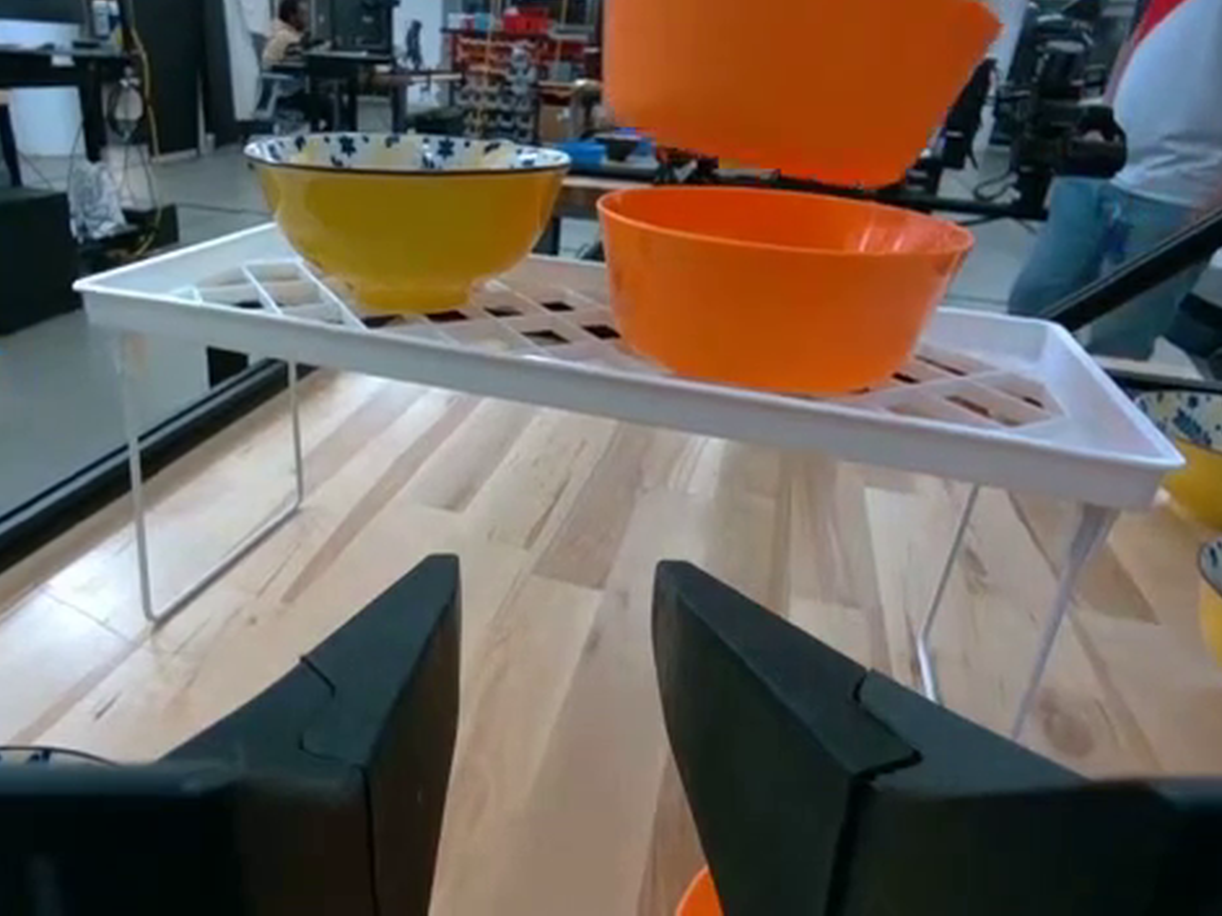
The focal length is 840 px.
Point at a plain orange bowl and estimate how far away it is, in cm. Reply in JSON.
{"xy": [777, 284], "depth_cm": 23.5}
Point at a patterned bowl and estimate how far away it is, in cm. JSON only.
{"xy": [413, 211], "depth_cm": 27.7}
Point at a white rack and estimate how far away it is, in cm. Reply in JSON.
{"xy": [1000, 367], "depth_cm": 30.4}
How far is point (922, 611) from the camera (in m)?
0.41
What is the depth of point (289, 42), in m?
3.50
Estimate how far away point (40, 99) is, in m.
3.46
